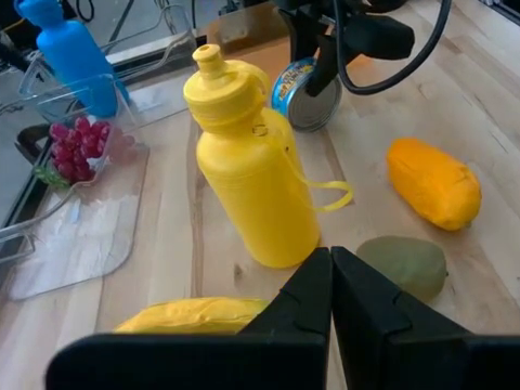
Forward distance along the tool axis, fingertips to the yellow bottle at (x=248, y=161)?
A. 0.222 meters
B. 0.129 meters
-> B.
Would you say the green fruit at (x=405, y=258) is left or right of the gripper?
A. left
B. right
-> B.
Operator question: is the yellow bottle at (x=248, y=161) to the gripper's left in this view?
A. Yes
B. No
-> A.
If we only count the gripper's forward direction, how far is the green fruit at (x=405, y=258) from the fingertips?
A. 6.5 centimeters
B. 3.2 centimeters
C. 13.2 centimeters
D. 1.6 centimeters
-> C.
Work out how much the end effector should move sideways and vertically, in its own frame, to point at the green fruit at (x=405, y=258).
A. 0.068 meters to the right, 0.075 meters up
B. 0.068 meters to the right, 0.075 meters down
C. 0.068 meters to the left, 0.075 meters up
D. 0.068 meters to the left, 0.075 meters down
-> B.
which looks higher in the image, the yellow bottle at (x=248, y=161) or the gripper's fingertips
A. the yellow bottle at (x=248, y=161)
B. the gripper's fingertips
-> A.
